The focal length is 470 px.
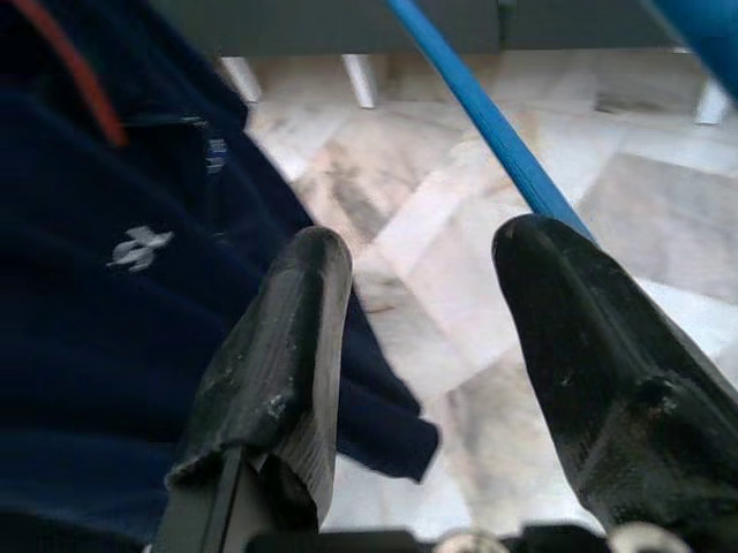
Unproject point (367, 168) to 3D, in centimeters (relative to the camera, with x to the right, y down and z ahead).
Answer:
(-0.5, -22.9, 105.4)

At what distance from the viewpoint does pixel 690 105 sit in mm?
886

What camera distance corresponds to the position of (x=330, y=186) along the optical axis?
1.061 metres

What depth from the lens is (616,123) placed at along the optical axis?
0.917 metres

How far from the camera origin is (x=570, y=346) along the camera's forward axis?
68 mm

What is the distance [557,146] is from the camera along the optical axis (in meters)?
0.931

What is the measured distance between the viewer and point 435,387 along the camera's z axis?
76.5cm

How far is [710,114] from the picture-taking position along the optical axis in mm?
865

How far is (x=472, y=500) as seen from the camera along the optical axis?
0.656 meters

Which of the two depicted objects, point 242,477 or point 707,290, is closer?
point 242,477

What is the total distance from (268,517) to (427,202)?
0.928m

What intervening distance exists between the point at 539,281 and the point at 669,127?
39.38 inches

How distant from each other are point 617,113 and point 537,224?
1011 millimetres

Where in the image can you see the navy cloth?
[105,289]

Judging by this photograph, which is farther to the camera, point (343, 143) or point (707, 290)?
point (343, 143)

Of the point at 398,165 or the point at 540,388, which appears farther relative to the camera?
the point at 398,165

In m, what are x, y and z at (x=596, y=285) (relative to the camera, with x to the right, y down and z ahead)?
(0.033, 0.002, 0.067)

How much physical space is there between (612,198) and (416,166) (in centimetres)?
39.7
